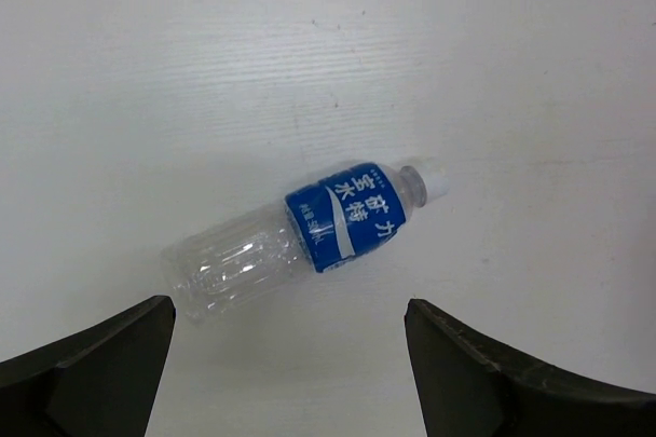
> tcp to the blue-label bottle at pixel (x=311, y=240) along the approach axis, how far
10 cm
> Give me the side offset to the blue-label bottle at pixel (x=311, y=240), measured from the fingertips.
right: 1 cm
